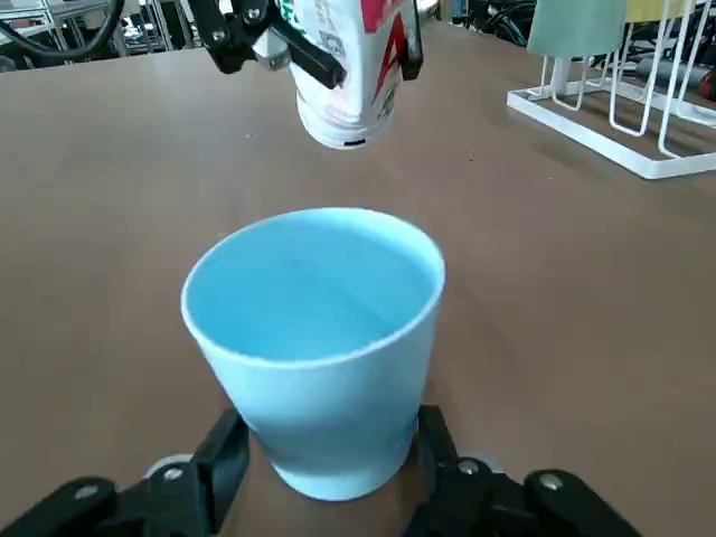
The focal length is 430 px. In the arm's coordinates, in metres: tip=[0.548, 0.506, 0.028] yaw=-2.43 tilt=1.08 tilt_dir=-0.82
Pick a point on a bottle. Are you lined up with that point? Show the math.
Bottle: at (348, 67)
Spot straight below the gripper: (342, 459)
Gap right in the image ~ 0.011 m
Gap up in the image ~ 0.101 m
Image right, in the arm's axes = (cos(yaw), sin(yaw)) = (cos(-2.43), sin(-2.43)) = (-0.757, -0.653)
Image up, in the arm's axes = (-sin(yaw), cos(yaw)) = (0.653, -0.757)
Move = gap right * image right + gap up * image up = 0.011 * (-0.757, -0.653) + 0.101 * (0.653, -0.757) = (0.058, -0.084) m
Target = tip + move = (0.548, 0.506) + (0.058, -0.084) = (0.606, 0.422) m
Distance to move = sqrt(0.058**2 + (-0.084)**2) = 0.102 m
Lined up (within 0.02 m)? 0.102 >= 0.02, so no
